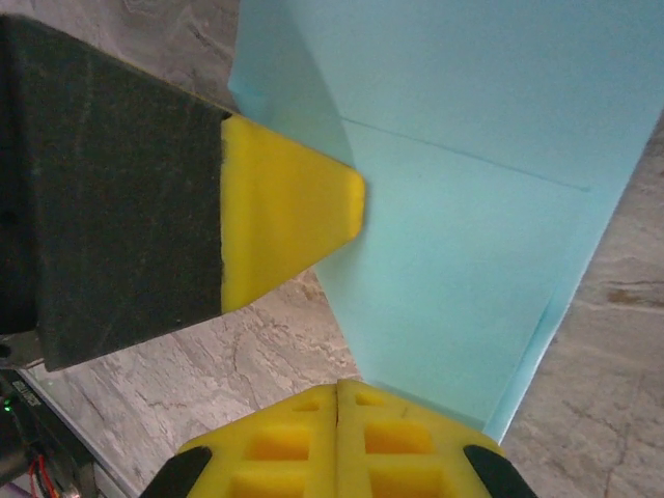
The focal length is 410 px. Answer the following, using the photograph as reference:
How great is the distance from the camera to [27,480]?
352mm

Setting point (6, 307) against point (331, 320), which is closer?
point (6, 307)

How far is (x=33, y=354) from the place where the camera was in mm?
76

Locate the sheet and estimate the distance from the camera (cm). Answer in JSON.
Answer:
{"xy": [477, 208], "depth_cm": 8.4}

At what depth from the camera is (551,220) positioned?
7.6cm

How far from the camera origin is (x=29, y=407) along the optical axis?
32.3 centimetres

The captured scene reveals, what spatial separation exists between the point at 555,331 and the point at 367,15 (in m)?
0.077

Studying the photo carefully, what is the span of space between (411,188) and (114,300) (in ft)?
0.209

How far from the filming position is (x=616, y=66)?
0.214 ft

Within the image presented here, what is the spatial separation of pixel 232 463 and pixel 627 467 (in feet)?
0.247

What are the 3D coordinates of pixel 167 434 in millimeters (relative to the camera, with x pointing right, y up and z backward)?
(-82, -92, -199)

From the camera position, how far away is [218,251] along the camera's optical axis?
0.071 metres

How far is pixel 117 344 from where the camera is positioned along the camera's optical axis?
72mm

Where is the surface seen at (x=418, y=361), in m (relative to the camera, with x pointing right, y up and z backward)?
(0.021, -0.028, -0.101)

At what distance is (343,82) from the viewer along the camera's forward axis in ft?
0.313

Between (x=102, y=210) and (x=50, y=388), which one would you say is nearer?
(x=102, y=210)

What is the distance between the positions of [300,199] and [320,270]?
38 mm

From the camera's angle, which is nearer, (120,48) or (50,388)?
(120,48)
